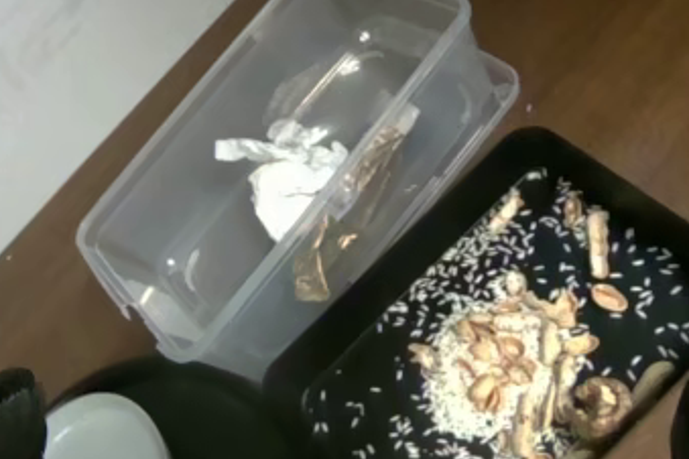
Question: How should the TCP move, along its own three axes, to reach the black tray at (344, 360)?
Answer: Move the gripper 0.9 centimetres left, 25.3 centimetres down and 30.1 centimetres forward.

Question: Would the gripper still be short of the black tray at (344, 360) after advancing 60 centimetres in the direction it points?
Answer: No.

